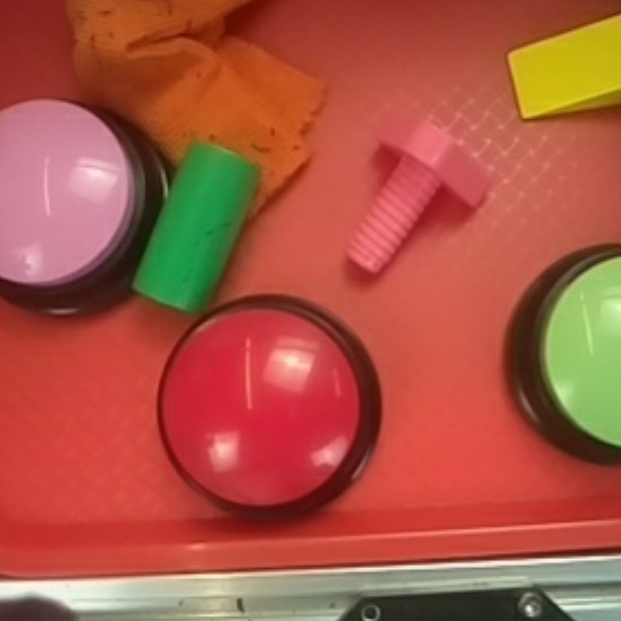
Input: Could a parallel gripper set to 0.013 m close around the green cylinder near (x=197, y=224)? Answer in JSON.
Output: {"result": false}
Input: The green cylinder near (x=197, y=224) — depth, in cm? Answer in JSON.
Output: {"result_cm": 26.9}
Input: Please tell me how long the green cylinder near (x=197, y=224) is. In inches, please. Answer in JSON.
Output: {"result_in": 2.4}
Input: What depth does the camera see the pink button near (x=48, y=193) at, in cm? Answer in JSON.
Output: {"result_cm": 26.7}
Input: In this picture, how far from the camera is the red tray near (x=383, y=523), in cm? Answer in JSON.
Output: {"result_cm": 28.9}
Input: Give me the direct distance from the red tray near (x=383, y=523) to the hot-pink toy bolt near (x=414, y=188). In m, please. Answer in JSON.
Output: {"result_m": 0.129}
